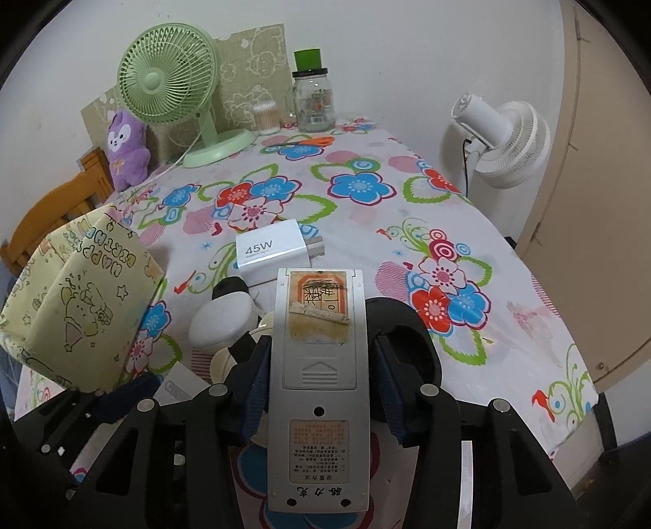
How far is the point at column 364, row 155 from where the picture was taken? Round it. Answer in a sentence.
The point at column 364, row 155 sits about 35 cm away.
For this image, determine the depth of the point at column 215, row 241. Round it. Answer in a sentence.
The camera is 25 cm from the point at column 215, row 241.
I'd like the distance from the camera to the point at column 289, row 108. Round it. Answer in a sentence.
I'd estimate 52 cm.
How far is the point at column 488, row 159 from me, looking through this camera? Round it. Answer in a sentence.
The camera is 50 cm from the point at column 488, row 159.
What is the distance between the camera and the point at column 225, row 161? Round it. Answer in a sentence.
It's about 41 cm away.
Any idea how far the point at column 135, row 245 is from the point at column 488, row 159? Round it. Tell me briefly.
About 74 cm apart.
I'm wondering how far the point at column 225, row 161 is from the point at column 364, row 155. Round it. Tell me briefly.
Approximately 26 cm.
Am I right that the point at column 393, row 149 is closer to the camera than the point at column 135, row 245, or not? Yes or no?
No.
